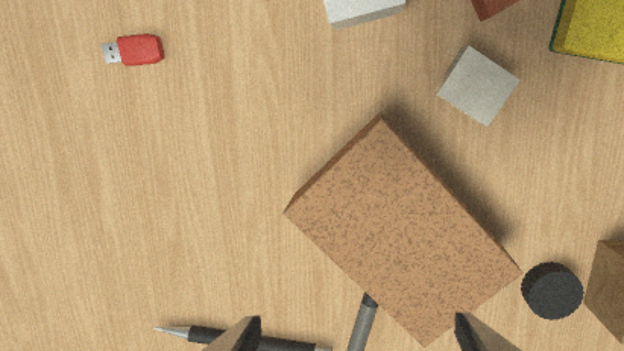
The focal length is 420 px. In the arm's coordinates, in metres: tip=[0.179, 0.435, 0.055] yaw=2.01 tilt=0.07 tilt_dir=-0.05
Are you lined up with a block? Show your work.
Block: pixel (475, 85)
Spot straight below the gripper: (363, 205)
Error right in the image ~ 0.070 m
Error up in the image ~ 0.069 m
Image right, in the arm's axes = (cos(yaw), sin(yaw)) = (cos(2.01), sin(2.01)) = (-0.425, 0.905)
Image up, in the arm's axes = (-sin(yaw), cos(yaw)) = (-0.905, -0.425)
Move = error right * image right + error up * image up = 0.070 * (-0.425, 0.905) + 0.069 * (-0.905, -0.425) = (-0.092, 0.034) m
New position = tip + move = (0.179, 0.435) + (-0.092, 0.034) = (0.087, 0.469) m
Distance to move = sqrt((-0.092)**2 + 0.034**2) = 0.098 m
Lined up (within 0.02 m)? 0.098 >= 0.02, so no
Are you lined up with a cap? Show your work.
Cap: pixel (551, 290)
Spot straight below the gripper: (363, 205)
Error right in the image ~ 0.137 m
Error up in the image ~ -0.075 m
Image right, in the arm's axes = (cos(yaw), sin(yaw)) = (cos(2.01), sin(2.01)) = (-0.425, 0.905)
Image up, in the arm's axes = (-sin(yaw), cos(yaw)) = (-0.905, -0.425)
Move = error right * image right + error up * image up = 0.137 * (-0.425, 0.905) + (-0.075) * (-0.905, -0.425) = (0.010, 0.156) m
New position = tip + move = (0.179, 0.435) + (0.010, 0.156) = (0.189, 0.591) m
Distance to move = sqrt(0.010**2 + 0.156**2) = 0.156 m
Lined up (within 0.02 m)? 0.156 >= 0.02, so no
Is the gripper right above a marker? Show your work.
Marker: pixel (360, 333)
Spot straight below the gripper: (363, 205)
Error right in the image ~ -0.003 m
Error up in the image ~ -0.113 m
Image right, in the arm's axes = (cos(yaw), sin(yaw)) = (cos(2.01), sin(2.01)) = (-0.425, 0.905)
Image up, in the arm's axes = (-sin(yaw), cos(yaw)) = (-0.905, -0.425)
Move = error right * image right + error up * image up = -0.003 * (-0.425, 0.905) + (-0.113) * (-0.905, -0.425) = (0.104, 0.045) m
New position = tip + move = (0.179, 0.435) + (0.104, 0.045) = (0.283, 0.480) m
Distance to move = sqrt(0.104**2 + 0.045**2) = 0.113 m
Lined up (within 0.02 m)? 0.113 >= 0.02, so no
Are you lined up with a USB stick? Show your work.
USB stick: pixel (134, 50)
Spot straight below the gripper: (363, 205)
Error right in the image ~ -0.145 m
Error up in the image ~ 0.093 m
Image right, in the arm's axes = (cos(yaw), sin(yaw)) = (cos(2.01), sin(2.01)) = (-0.425, 0.905)
Image up, in the arm's axes = (-sin(yaw), cos(yaw)) = (-0.905, -0.425)
Move = error right * image right + error up * image up = -0.145 * (-0.425, 0.905) + 0.093 * (-0.905, -0.425) = (-0.023, -0.171) m
New position = tip + move = (0.179, 0.435) + (-0.023, -0.171) = (0.156, 0.264) m
Distance to move = sqrt((-0.023)**2 + (-0.171)**2) = 0.173 m
Lined up (within 0.02 m)? 0.173 >= 0.02, so no
